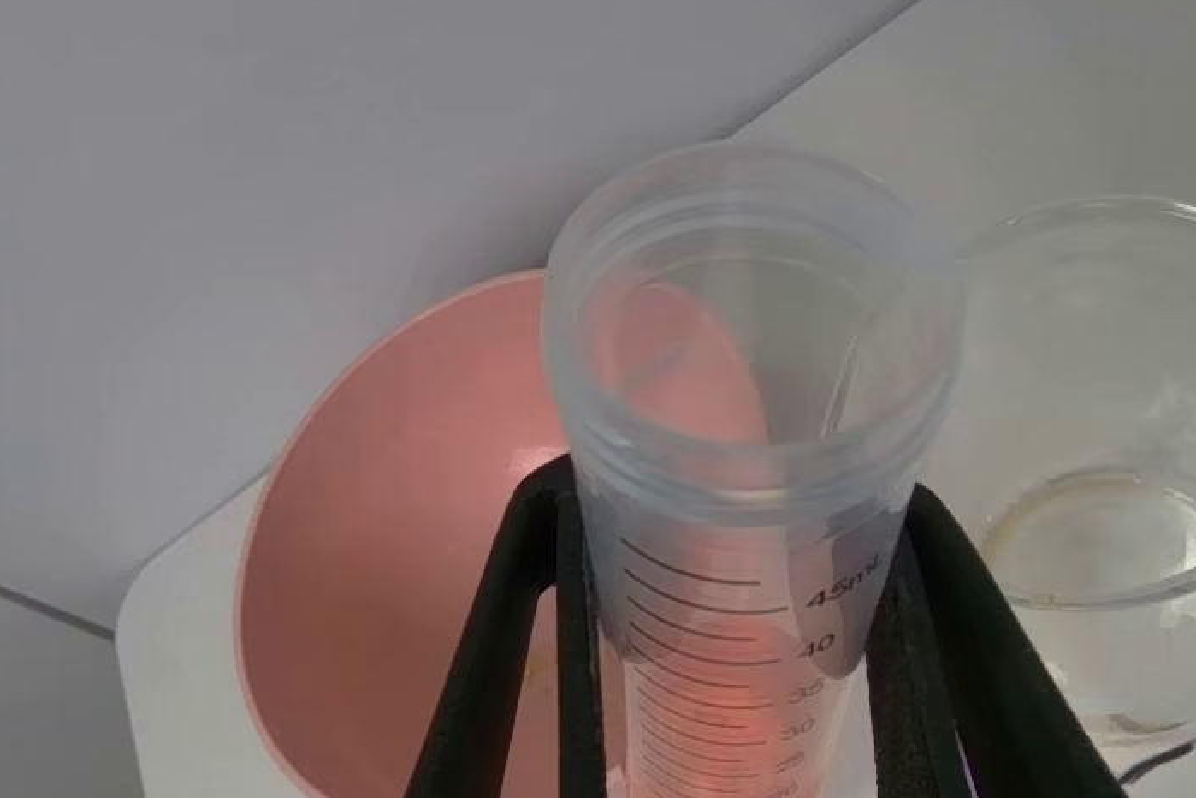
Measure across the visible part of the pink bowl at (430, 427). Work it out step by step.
Physical size ≈ 13.9 cm
Opposite edges: (277, 760), (505, 277)
Size in the image = √((505 - 277)² + (760 - 277)²) = 534 px
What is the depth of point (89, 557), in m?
0.41
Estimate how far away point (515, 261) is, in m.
0.39
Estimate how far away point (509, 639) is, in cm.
10.5
